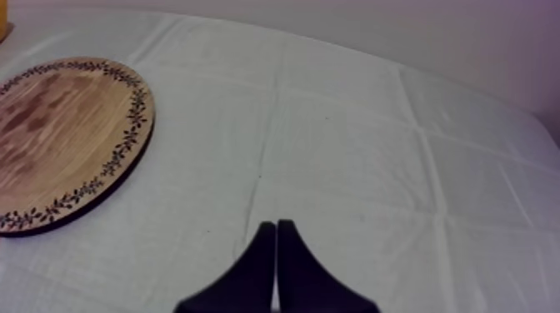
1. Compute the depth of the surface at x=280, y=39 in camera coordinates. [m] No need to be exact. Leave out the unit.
0.57
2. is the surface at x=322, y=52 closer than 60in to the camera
yes
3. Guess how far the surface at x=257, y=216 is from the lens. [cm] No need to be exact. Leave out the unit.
31
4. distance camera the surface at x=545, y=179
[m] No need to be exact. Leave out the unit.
0.48
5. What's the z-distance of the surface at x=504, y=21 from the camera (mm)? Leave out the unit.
527
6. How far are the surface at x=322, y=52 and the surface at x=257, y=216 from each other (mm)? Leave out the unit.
373
